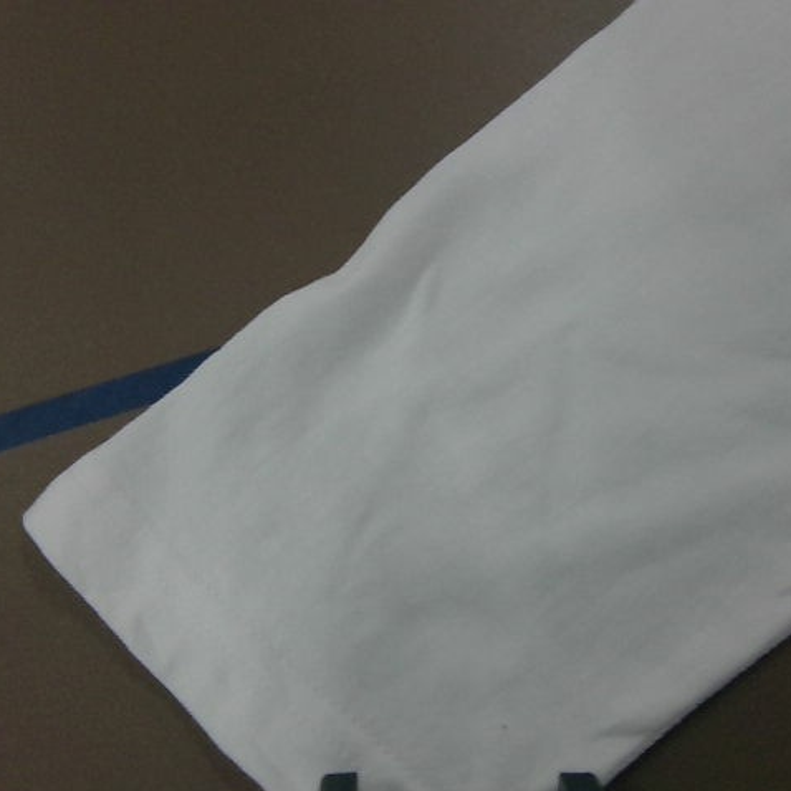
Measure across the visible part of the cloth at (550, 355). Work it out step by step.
True size ≈ 14.2 cm
Edges: (413, 187), (782, 639)
Apparent size = √((782 − 413)² + (639 − 187)²) = 583 px
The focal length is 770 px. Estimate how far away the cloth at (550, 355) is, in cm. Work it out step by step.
Depth = focal length × true size / apparent size = 770 × 14.2 / 583 = 18.8 cm
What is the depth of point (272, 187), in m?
0.213
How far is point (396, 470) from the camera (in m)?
0.182
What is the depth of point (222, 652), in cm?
16.9
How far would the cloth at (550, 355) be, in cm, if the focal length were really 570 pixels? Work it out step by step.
Depth = focal length × true size / apparent size = 570 × 14.2 / 583 = 13.9 cm
